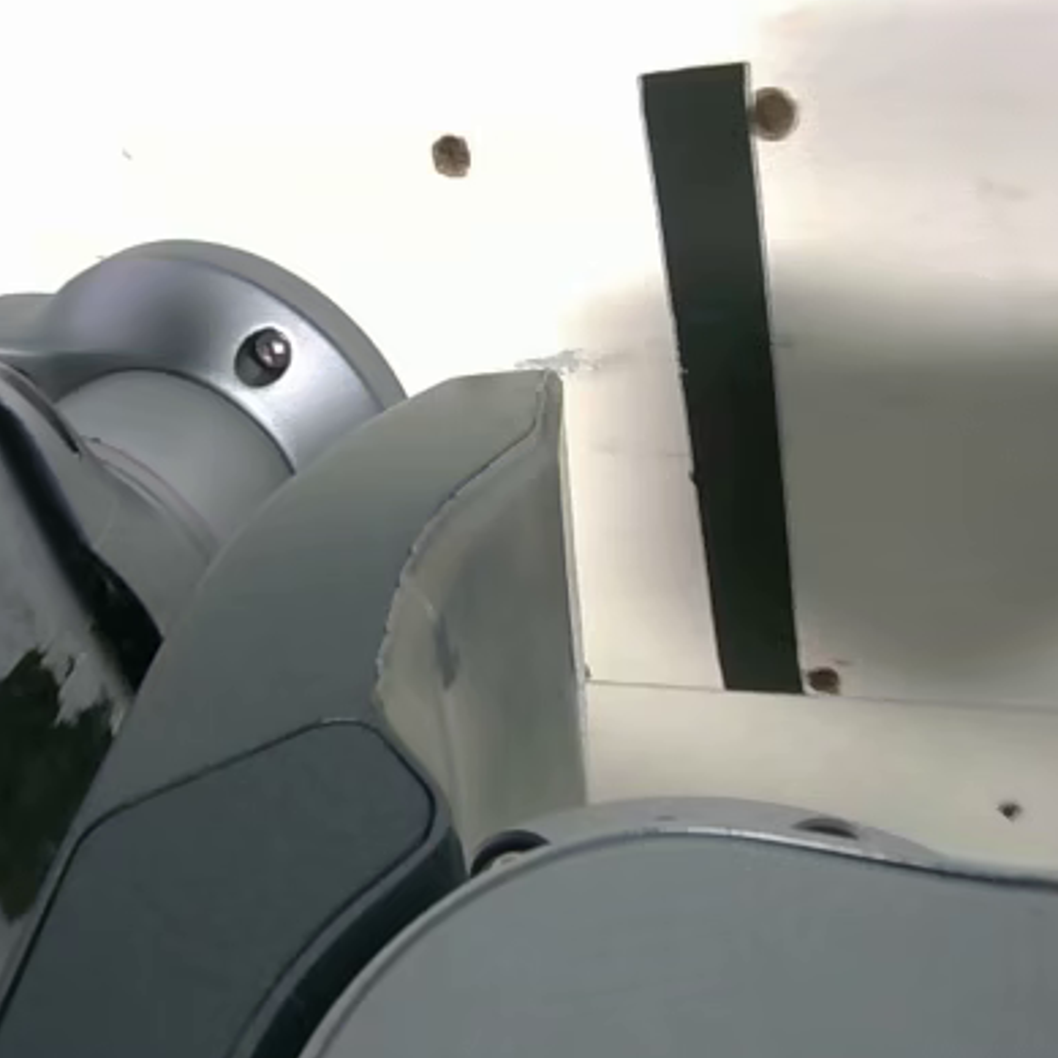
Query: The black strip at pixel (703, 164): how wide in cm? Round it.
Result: Just about 2 centimetres.
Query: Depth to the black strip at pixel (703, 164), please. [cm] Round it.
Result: Maybe 20 centimetres.
